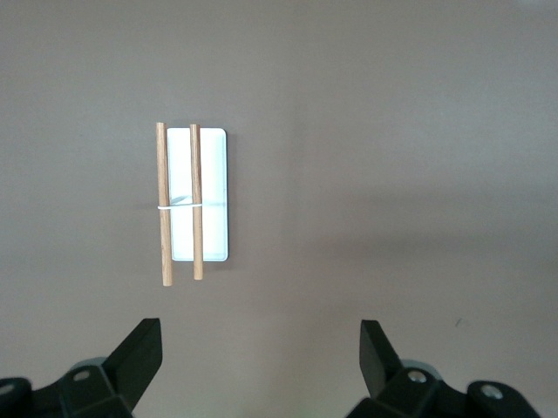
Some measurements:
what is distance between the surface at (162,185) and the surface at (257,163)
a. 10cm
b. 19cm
b. 19cm
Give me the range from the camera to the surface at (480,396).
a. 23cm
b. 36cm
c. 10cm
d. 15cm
c. 10cm
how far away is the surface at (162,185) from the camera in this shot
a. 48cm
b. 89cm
a. 48cm
